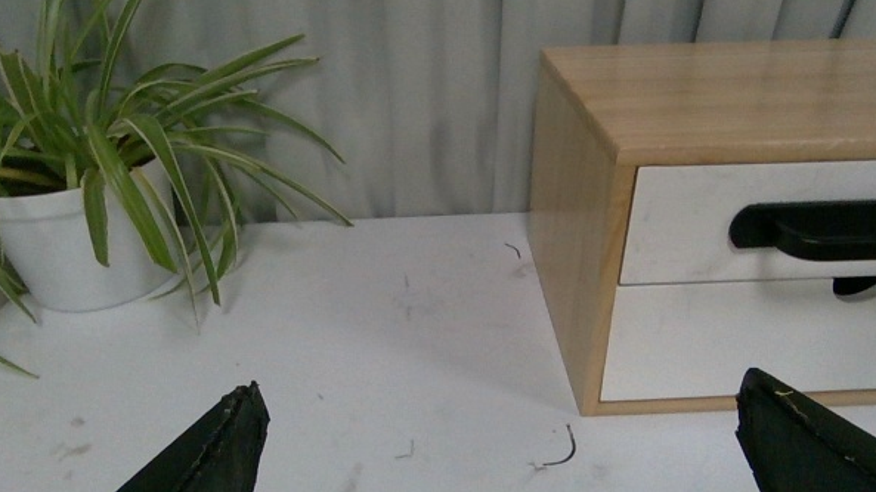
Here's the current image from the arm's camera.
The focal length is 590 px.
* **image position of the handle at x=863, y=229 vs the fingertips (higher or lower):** higher
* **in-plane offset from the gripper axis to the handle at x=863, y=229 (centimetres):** 23.0 right, then 8.1 down
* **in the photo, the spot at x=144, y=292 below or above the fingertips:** above
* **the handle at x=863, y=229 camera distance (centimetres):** 32.3
